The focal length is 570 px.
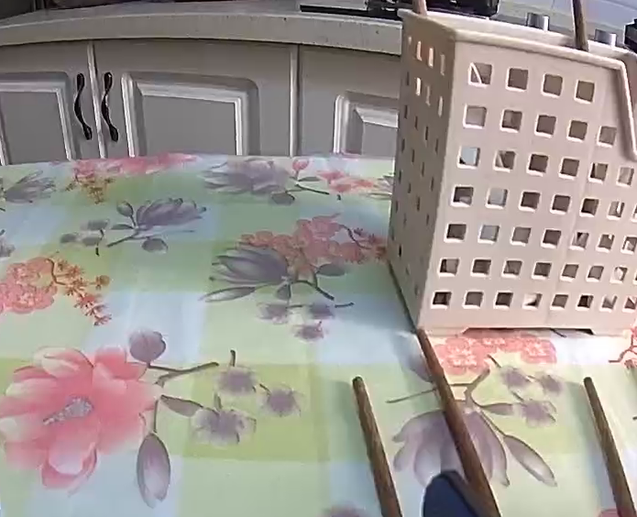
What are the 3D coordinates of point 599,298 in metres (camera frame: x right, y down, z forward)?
(0.153, 0.017, 0.279)

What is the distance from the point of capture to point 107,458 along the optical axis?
0.198m

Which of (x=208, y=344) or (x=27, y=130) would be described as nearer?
(x=208, y=344)

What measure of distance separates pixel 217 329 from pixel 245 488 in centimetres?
9.7

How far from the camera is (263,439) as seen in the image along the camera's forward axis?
0.707 feet

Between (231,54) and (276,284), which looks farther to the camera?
(231,54)

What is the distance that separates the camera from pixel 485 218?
249mm

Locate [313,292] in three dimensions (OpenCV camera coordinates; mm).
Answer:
(-2, 19, 310)

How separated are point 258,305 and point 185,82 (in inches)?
26.58

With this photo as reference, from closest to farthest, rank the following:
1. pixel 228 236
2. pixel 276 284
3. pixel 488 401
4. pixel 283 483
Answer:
pixel 283 483, pixel 488 401, pixel 276 284, pixel 228 236

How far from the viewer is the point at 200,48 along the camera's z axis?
826mm

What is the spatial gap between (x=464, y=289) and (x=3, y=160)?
116.3cm

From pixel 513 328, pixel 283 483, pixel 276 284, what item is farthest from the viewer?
pixel 276 284

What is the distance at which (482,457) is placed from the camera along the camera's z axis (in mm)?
215

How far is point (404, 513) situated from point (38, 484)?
0.138 meters

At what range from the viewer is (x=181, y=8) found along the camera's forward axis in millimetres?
866

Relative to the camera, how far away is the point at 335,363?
26.0cm

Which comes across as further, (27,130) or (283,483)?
(27,130)

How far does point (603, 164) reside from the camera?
0.242 meters

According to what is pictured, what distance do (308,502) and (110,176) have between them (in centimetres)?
34.1

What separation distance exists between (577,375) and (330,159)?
0.966 feet

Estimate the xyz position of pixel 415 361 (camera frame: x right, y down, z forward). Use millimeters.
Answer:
(47, 48, 265)

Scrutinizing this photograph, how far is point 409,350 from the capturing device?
0.892ft
